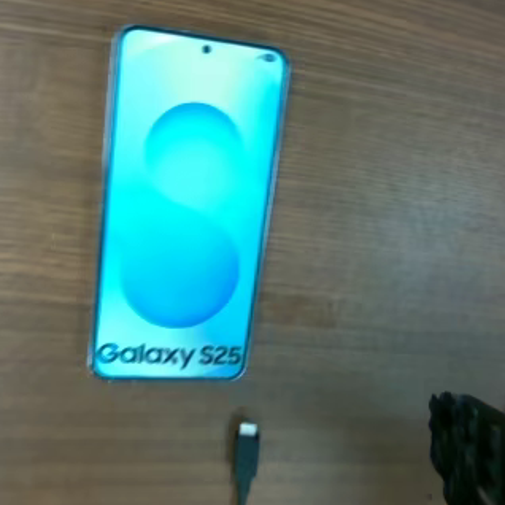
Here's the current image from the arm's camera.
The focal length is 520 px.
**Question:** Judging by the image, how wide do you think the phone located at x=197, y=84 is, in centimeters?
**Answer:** About 6.9 cm.

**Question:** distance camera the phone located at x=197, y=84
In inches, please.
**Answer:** About 8.0 in.

